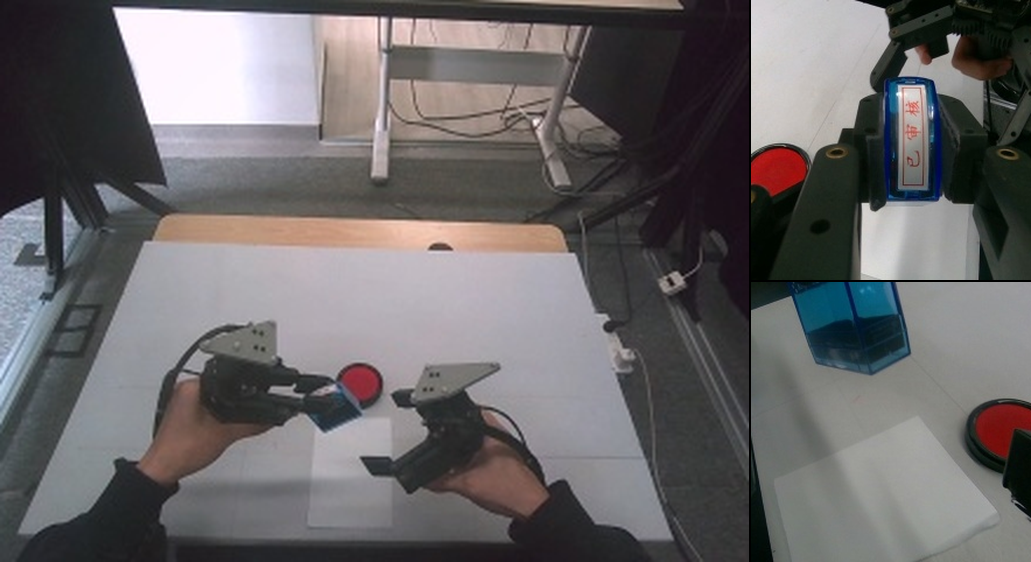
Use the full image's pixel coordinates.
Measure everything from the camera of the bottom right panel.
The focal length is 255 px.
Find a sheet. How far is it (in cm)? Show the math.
Pixel: (882, 486)
Endpoints: (789, 546), (961, 469)
Span in the image = √((961 - 789)² + (546 - 469)²) = 188 px
True span ≈ 14.6 cm
Depth = focal length × true span / span in the image = 255 × 14.6 / 188 = 19.8 cm
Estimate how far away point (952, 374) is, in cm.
26.6
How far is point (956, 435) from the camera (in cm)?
22.2
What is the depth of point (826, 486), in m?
0.22
